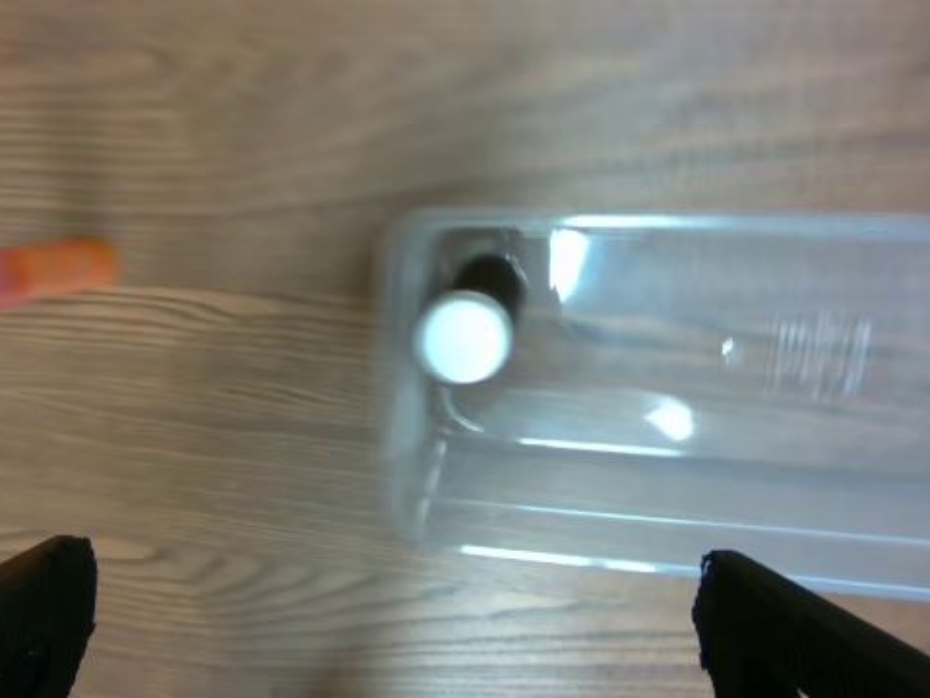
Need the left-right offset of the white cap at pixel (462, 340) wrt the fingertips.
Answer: right 24 millimeters
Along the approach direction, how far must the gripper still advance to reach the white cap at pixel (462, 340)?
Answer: about 122 millimeters
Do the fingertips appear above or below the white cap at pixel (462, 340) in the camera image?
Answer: below
